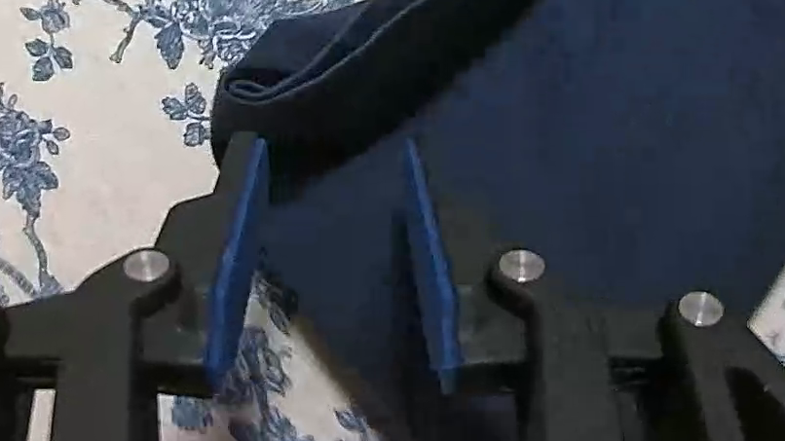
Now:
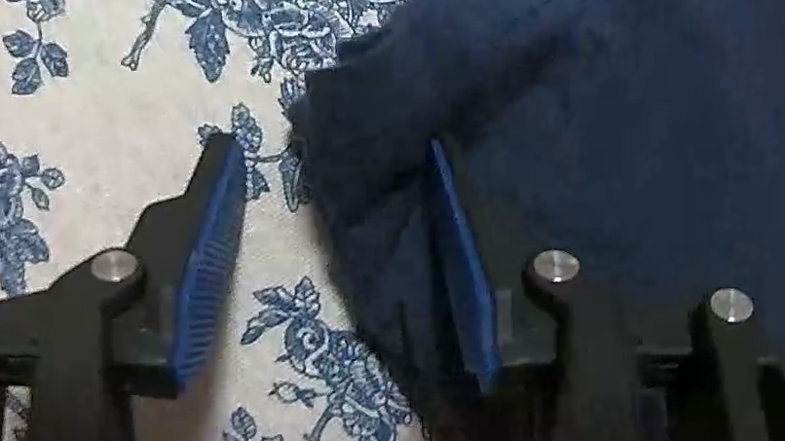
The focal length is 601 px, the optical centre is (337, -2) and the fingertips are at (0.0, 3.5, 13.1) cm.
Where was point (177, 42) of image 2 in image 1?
[148, 44]
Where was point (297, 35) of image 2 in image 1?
[232, 38]
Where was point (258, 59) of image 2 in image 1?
[204, 54]
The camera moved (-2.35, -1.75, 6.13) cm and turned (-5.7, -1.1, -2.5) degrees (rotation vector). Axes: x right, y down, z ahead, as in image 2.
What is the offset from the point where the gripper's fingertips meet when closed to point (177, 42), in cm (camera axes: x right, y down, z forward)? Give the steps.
In image 1: (148, 44)
Lens distortion: small
Corrected for the turn = (148, 44) rotated by (5.7, 1.1, 2.5) degrees = (160, -24)
Shift in y = -24 − 42 = -66 px
Pixels from centre = -24 − (-2) = -22 px
Depth = (focal length × move down − pixels from centre × move ahead) / shift = (601 × (-1.75) − (-22) × 6.13) / (-66) = (-1051.75 − (-134.86)) / (-66) = -916.89 / (-66) = 13.9 cm
Right of the camera = (x − centre x) × depth / focal length = (177 − 337) × 13.9 / 601 = -3.7 cm
Down from the camera = (y − centre y) × depth / focal length = (42 − (-2)) × 13.9 / 601 = 1.0 cm
From the fingertips = (right, down, depth) − fingertips = (-3.7, 1.0, 13.9) − (0.0, 3.5, 13.1) = (-3.7, -2.5, 0.8) cm
Between the fingers? no
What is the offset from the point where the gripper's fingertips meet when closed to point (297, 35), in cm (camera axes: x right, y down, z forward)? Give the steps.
In image 1: (232, 38)
Lens distortion: small
Corrected for the turn = (232, 38) rotated by (5.7, 1.1, 2.5) degrees = (244, -26)
Shift in y = -26 − 35 = -61 px
Pixels from centre = -26 − (-2) = -24 px
Depth = (focal length × move down − pixels from centre × move ahead) / shift = (601 × (-1.75) − (-24) × 6.13) / (-61) = (-1051.75 − (-147.12)) / (-61) = -904.63 / (-61) = 14.8 cm
Right of the camera = (x − centre x) × depth / focal length = (297 − 337) × 14.8 / 601 = -1.0 cm
Down from the camera = (y − centre y) × depth / focal length = (35 − (-2)) × 14.8 / 601 = 0.9 cm
From the fingertips = (right, down, depth) − fingertips = (-1.0, 0.9, 14.8) − (0.0, 3.5, 13.1) = (-1.0, -2.6, 1.7) cm
Between the fingers? no
